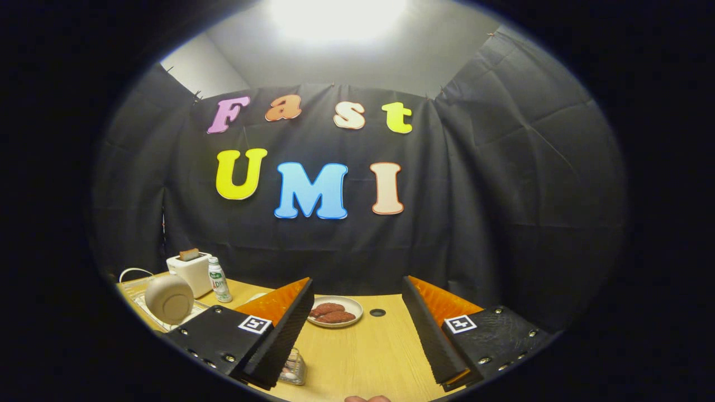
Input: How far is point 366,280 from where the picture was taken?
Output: 84.5 centimeters
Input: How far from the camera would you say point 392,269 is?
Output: 86.7 centimeters
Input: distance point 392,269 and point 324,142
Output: 81.2 centimeters
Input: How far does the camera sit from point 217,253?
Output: 70.9 centimeters
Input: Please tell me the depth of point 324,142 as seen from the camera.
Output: 85.4 centimeters
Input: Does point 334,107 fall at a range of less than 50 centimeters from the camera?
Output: no
